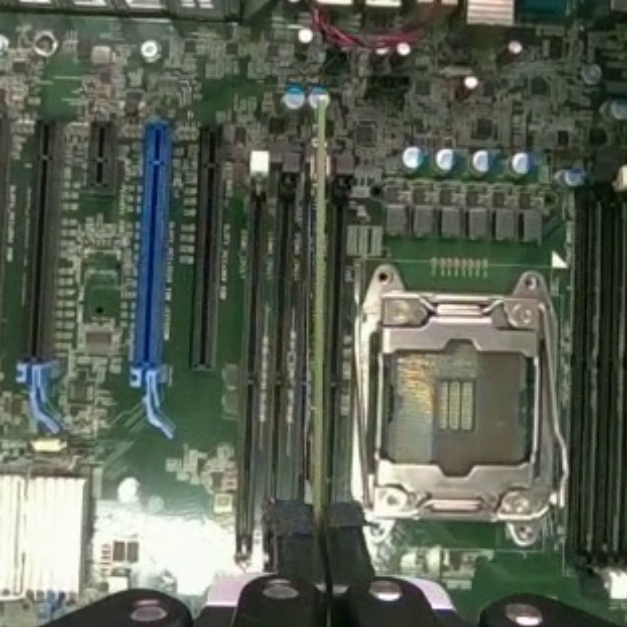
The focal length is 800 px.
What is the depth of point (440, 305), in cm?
29.6
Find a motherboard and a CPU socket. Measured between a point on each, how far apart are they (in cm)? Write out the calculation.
Motherboard: at (190, 273), depth ~ 29.6 cm
CPU socket: at (460, 442), depth ~ 29.3 cm
Offset in the image plane ~ 11.8 cm
Depth offset = 29.6 - 29.3 = 0.3 cm
Total distance = sqrt(offset in the image plane**2 + depth offset**2) = sqrt(11.8**2 + 0.3**2) = 11.8 cm
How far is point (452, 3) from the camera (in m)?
0.276
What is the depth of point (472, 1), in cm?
27.5
